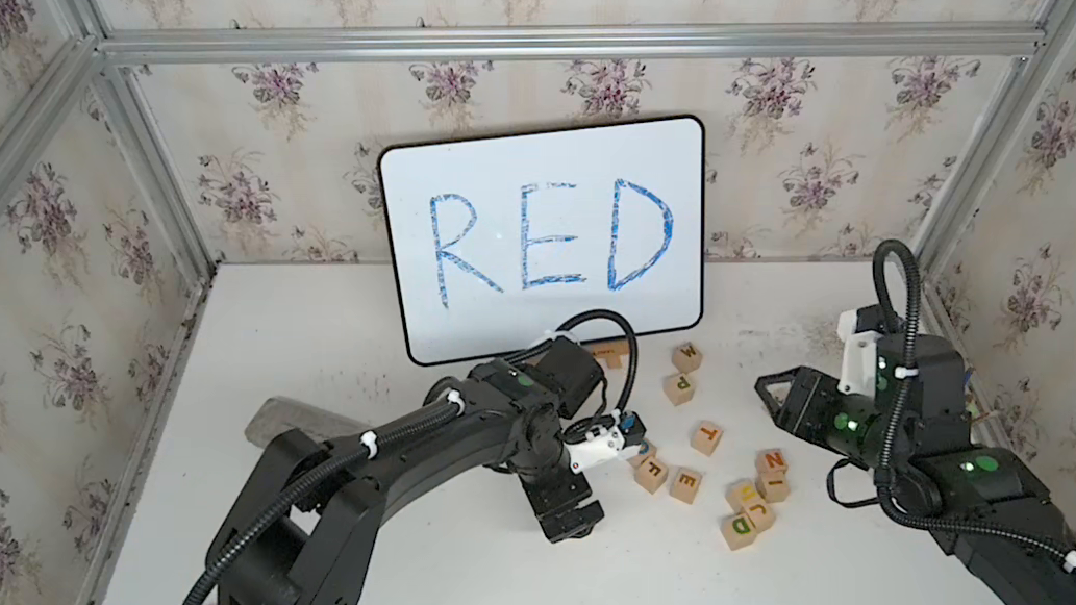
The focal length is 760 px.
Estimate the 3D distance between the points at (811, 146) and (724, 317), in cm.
28.1
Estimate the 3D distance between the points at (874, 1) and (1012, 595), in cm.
75.2
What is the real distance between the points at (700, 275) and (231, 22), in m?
0.691
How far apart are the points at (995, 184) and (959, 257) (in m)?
0.133
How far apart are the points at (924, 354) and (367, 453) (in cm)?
43.7
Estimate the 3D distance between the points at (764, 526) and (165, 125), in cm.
96.7
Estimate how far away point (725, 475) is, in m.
0.992
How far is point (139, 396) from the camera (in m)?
1.086
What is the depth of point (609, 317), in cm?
80.9
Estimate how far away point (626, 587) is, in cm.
90.4
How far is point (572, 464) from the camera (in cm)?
82.2
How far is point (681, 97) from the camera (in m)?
1.058
